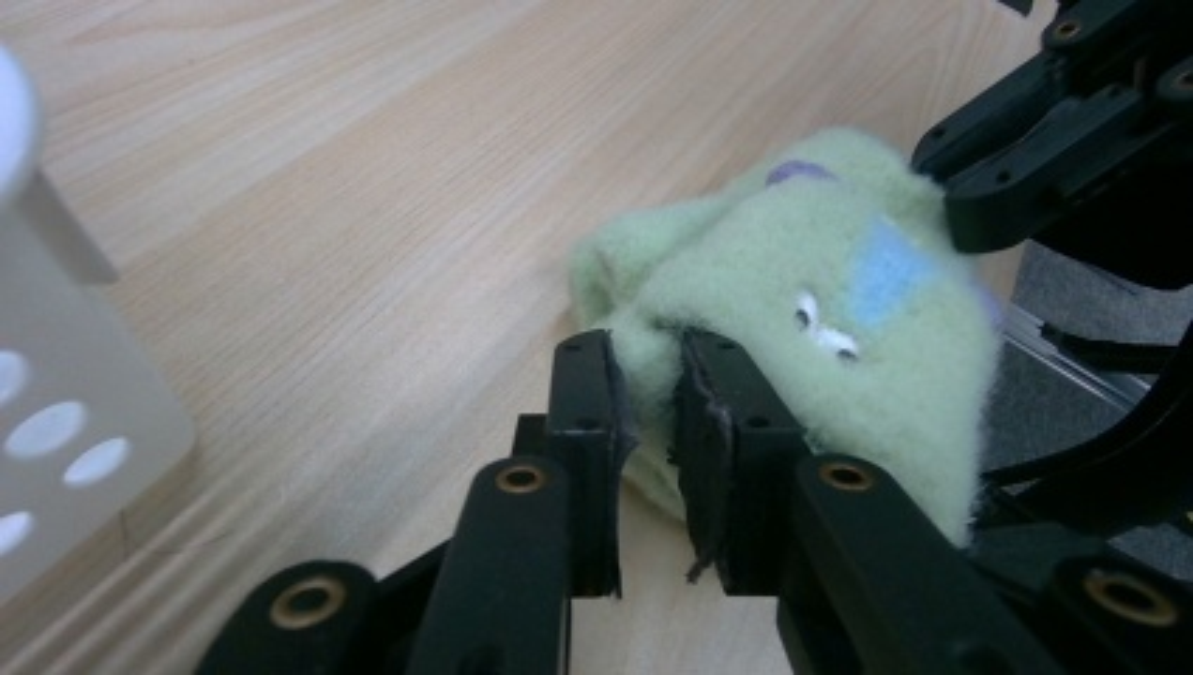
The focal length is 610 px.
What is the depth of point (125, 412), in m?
0.093
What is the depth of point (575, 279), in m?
0.147
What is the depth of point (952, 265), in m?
0.131
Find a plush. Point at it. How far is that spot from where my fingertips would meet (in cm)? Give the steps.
Where the fingertips would meet: pixel (648, 378), depth ≈ 11.4 cm
Plush: pixel (789, 282), depth ≈ 9.9 cm
Ahead = object depth − fingertip depth = 9.9 − 11.4 = -1.5 cm
Right of the fingertips ≈ 2.1 cm
Down from the fingertips ≈ -1.6 cm
Distance = √(ahead² + right² + down²) = √((-1.5)² + 2.1² + (-1.6)²) = 3.0 cm
